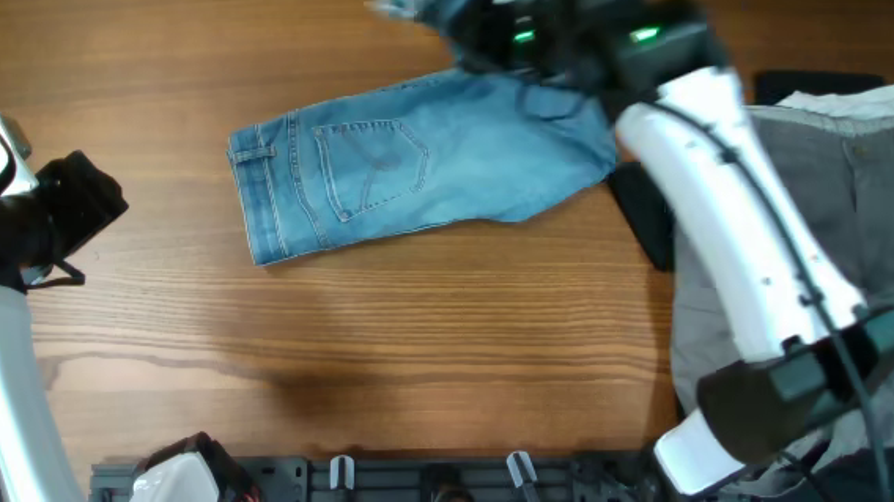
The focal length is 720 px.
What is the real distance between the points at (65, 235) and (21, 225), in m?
0.065
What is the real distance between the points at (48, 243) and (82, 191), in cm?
5.7
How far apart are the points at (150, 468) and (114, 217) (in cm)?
24.1
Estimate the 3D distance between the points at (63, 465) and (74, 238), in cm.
23.2
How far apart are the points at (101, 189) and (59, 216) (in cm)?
4.7
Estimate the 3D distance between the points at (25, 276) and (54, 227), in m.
0.071
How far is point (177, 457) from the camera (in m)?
0.677
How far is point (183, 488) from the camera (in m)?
0.620
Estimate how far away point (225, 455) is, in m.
0.733
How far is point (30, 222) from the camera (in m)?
0.539
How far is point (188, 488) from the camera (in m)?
0.629
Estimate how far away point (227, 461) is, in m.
0.723
